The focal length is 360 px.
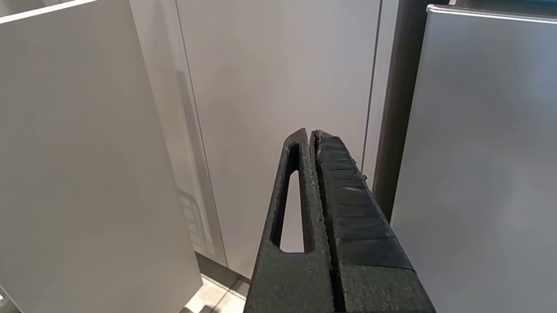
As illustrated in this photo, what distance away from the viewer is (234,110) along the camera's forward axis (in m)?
0.600

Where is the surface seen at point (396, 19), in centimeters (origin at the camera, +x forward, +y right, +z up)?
(40.0, 13.3, 15.5)

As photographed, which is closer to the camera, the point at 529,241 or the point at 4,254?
the point at 529,241

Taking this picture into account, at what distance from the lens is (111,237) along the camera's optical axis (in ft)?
1.921

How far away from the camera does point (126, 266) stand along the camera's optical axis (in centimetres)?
63.4

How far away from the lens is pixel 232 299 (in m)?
0.948

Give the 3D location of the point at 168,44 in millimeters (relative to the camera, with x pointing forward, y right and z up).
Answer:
(597, -185, 187)

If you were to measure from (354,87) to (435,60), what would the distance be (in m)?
0.162

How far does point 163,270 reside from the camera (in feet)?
2.389

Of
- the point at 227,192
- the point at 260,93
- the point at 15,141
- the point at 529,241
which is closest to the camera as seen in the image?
the point at 529,241

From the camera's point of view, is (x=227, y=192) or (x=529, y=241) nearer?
(x=529, y=241)

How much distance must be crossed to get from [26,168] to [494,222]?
1.783 ft

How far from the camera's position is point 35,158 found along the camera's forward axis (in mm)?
451

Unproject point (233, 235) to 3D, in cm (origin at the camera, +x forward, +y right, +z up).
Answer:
(80.8, -10.3, -18.0)

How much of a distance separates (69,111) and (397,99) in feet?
1.418

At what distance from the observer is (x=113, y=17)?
48.8 centimetres

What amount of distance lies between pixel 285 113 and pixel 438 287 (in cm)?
31.5

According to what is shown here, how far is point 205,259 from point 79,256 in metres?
0.504

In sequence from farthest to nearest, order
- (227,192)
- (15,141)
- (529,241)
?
(227,192) → (15,141) → (529,241)

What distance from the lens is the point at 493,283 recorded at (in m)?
0.392

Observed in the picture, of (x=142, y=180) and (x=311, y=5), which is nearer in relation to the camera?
(x=311, y=5)

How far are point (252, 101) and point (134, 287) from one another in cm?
41.8

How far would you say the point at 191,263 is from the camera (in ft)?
2.647
